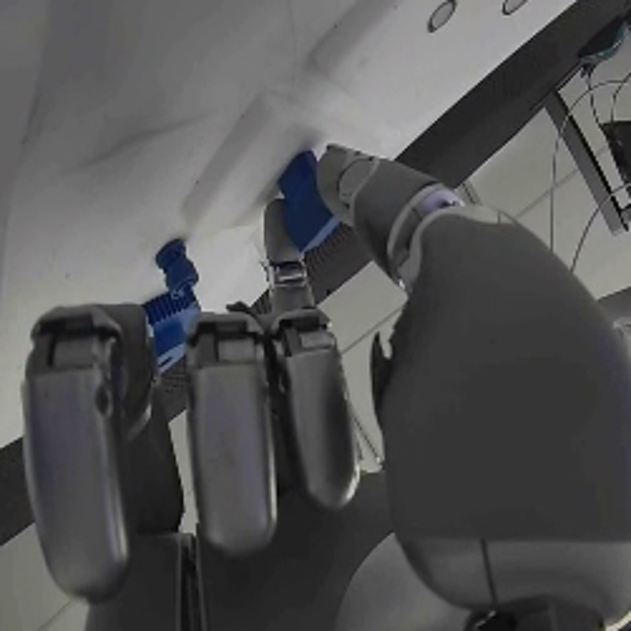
What's the depth of point (300, 182) in this frame, in m? -> Around 0.134 metres
For this image, determine the depth of point (312, 33). [m] -> Around 0.084 metres
what is distance of point (169, 167) to the camera
[m] -> Around 0.097 metres
Ranking point (561, 212) and point (81, 292) by distance from the camera, which comes out farther? -> Point (561, 212)
For this image, determine the depth of point (614, 257). [m] -> Around 1.045 metres
